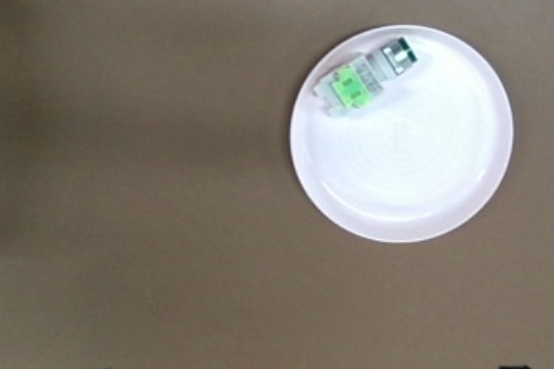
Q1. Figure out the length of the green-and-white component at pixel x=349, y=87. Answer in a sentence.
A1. It's about 78 millimetres long.

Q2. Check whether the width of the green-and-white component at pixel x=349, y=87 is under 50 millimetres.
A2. yep

